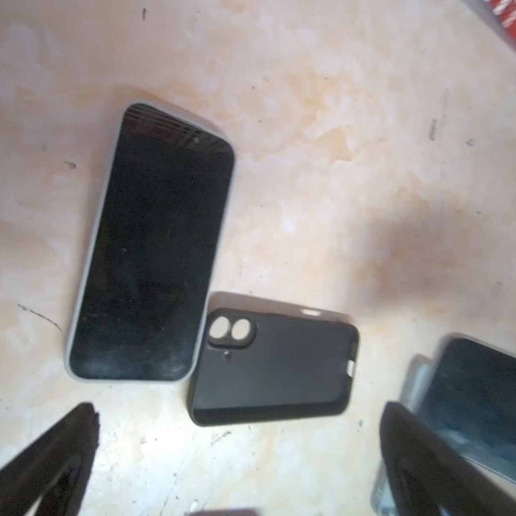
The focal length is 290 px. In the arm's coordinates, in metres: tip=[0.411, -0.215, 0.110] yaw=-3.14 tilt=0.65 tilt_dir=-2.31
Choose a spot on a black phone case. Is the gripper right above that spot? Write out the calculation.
Black phone case: pixel (273, 377)
Where the gripper would land: (165, 344)
Offset right in the image ≈ 0.085 m
Offset up in the image ≈ -0.038 m
Image right, in the arm's axes = (cos(yaw), sin(yaw)) = (cos(-3.14), sin(-3.14)) = (-1.000, -0.002)
Image up, in the arm's axes = (-sin(yaw), cos(yaw)) = (0.002, -1.000)
Move = offset right × image right + offset up × image up = 0.085 × (-1.000, -0.002) + (-0.038) × (0.002, -1.000) = (-0.085, 0.038) m
Goal = tip + move = (0.411, -0.215) + (-0.085, 0.038) = (0.326, -0.177) m
Length of the move = √((-0.085)² + 0.038²) = 0.093 m
Lined up (within 0.02 m)? 0.093 ≥ 0.02, so no
